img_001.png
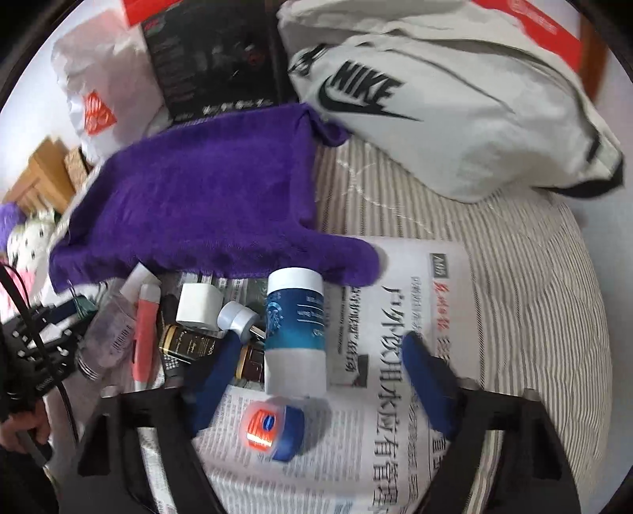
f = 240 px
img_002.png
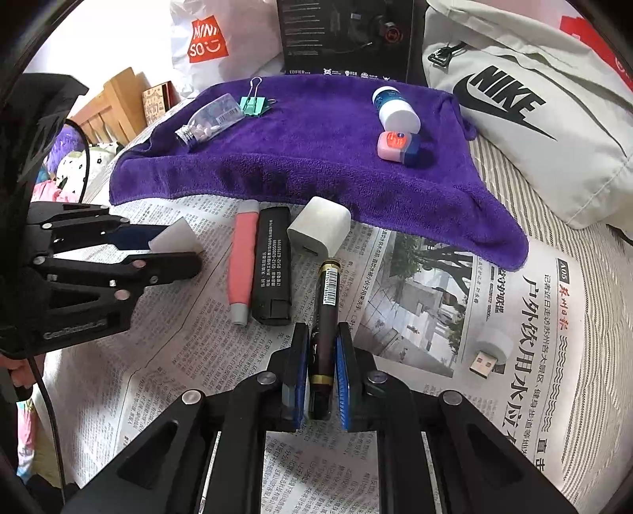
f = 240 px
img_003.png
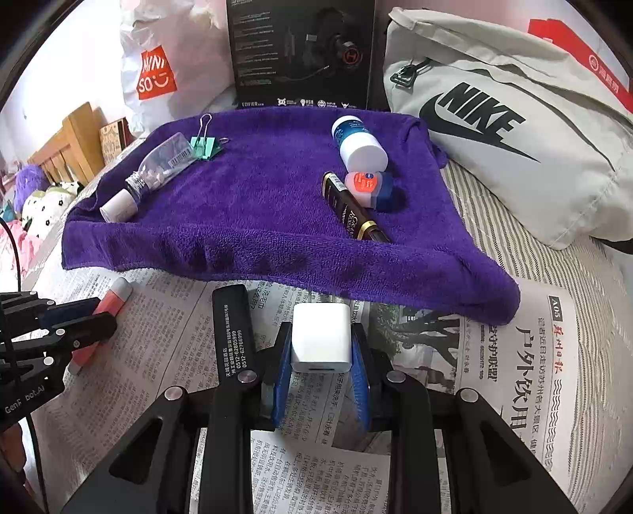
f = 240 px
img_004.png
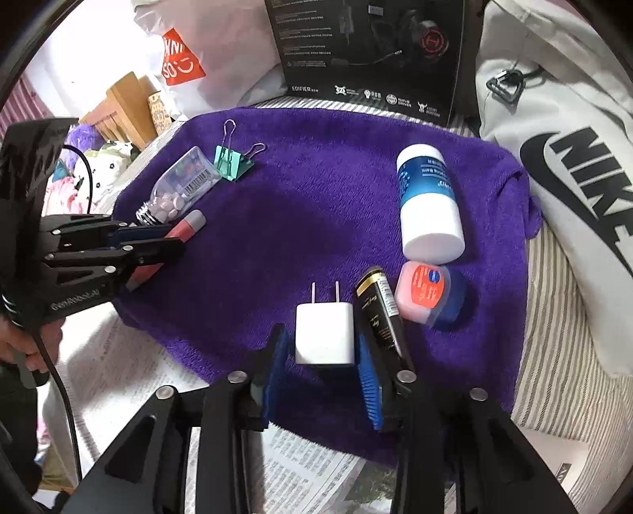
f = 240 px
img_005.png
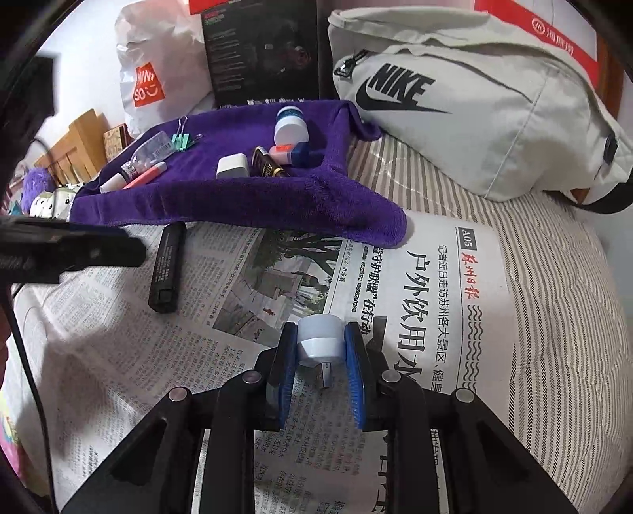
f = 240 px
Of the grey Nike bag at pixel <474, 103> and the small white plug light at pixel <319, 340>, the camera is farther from the grey Nike bag.
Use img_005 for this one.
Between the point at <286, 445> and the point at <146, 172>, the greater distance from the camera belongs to the point at <146, 172>.
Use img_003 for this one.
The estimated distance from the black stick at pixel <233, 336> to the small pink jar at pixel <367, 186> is 12.9 cm.
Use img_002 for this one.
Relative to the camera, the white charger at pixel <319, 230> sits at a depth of 13.2 cm.
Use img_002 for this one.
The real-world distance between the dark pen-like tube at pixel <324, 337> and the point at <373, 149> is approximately 17.0 cm.
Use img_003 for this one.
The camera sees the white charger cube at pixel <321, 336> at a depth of 10.4 cm.
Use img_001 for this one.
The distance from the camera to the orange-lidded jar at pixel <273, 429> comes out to 11.3 cm.
